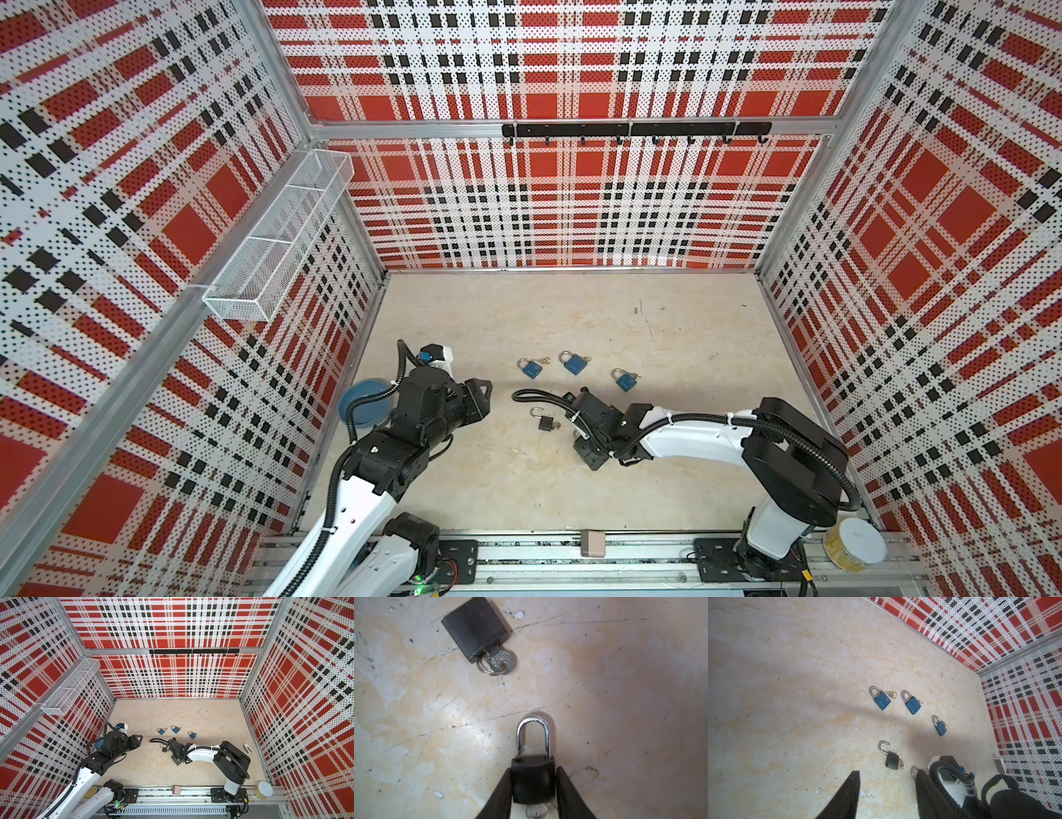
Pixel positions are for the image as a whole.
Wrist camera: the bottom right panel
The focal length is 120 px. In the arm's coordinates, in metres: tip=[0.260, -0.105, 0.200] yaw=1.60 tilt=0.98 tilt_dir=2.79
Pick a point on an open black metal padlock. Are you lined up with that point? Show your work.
Open black metal padlock: pixel (892, 761)
Where the gripper would land if lowered straight down: (839, 771)
Error right in the image ≈ 0.118 m
Error up in the image ≈ 0.019 m
Image right, in the arm's axes = (cos(yaw), sin(yaw)) = (cos(1.60), sin(1.60)) = (-0.029, 1.000)
Image up, in the arm's axes = (-sin(yaw), cos(yaw)) = (-1.000, -0.029)
Move = error right × image right + error up × image up = 0.118 × (-0.029, 1.000) + 0.019 × (-1.000, -0.029) = (-0.022, 0.117) m
New position = tip + move = (0.260, -0.105) + (-0.022, 0.117) = (0.238, 0.012) m
Distance to move = √((-0.022)² + 0.117²) = 0.119 m
Lined up (within 0.02 m)? 0.119 ≥ 0.02, so no
